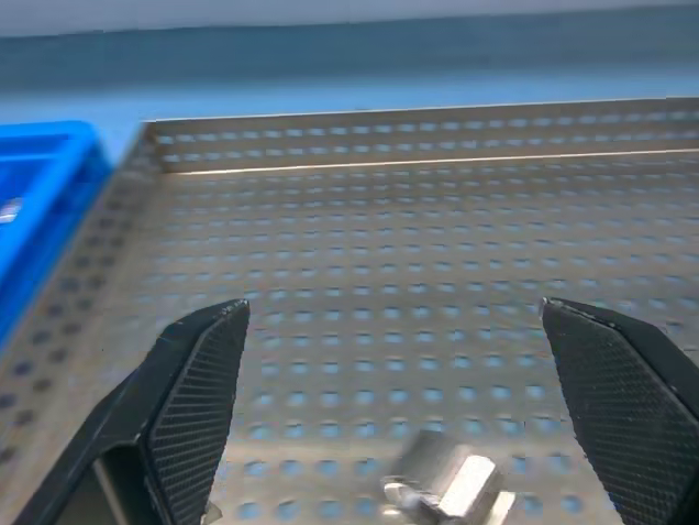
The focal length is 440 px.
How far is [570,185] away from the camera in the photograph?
1.065 feet

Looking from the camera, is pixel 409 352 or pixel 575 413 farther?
pixel 409 352

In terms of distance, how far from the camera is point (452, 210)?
12.46 inches

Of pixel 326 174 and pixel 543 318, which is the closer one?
pixel 543 318

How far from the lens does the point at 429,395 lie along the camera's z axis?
222 millimetres

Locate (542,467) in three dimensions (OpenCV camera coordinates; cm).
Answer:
(8.8, 9.3, 19.8)

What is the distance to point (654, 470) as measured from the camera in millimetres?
67

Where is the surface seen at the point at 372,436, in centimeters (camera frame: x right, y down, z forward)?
(1.1, 8.4, 21.0)

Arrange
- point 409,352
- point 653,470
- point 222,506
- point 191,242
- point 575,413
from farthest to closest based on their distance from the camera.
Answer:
point 191,242, point 409,352, point 222,506, point 575,413, point 653,470

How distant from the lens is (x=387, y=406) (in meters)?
0.220

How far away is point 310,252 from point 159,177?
0.478 ft

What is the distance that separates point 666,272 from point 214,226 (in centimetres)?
29.5

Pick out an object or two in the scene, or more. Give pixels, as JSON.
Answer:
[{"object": "blurred roller", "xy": [446, 489]}]

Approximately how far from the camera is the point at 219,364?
83 millimetres

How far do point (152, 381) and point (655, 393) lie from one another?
0.251 feet

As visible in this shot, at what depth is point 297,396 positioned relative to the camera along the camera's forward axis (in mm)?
226

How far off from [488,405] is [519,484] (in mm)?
37

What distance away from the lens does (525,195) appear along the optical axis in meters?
0.321
